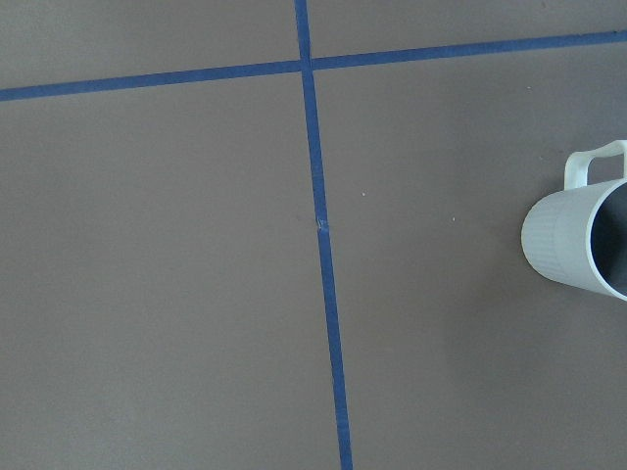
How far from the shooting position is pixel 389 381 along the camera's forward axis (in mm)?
385

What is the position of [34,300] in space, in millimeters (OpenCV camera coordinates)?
(-233, 52, 379)

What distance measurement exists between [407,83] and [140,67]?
0.223 metres

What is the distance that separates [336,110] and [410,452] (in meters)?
0.297

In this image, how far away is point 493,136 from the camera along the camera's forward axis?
385mm

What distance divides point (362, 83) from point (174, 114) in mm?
160

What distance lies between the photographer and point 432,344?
38.5cm

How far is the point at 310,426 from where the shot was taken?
1.259ft

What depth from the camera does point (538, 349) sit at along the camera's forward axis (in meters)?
0.387

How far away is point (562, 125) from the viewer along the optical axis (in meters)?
0.386

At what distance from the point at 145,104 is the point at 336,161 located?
0.166m

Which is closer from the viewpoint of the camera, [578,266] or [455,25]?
[578,266]

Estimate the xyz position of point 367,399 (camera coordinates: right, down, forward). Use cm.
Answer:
(4.6, 13.6, 38.5)

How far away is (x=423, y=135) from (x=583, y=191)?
12.8cm

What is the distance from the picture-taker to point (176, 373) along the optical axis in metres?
0.382

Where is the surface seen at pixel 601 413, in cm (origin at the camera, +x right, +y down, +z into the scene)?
(24.5, 15.1, 38.7)

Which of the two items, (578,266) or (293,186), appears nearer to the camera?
(578,266)

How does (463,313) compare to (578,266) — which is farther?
(463,313)

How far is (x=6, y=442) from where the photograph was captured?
14.95 inches

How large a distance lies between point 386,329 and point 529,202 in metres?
0.162

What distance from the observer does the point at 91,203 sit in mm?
380
